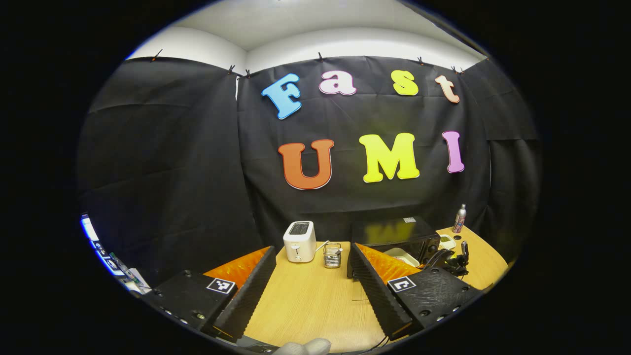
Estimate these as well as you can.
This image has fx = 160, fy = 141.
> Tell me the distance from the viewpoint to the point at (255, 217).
34.7 in
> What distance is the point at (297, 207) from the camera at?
33.6 in
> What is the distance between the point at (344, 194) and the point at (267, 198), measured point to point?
17.1 in
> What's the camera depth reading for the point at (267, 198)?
34.3 in
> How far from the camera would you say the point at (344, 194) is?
32.3 in
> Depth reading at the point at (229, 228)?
27.9 in
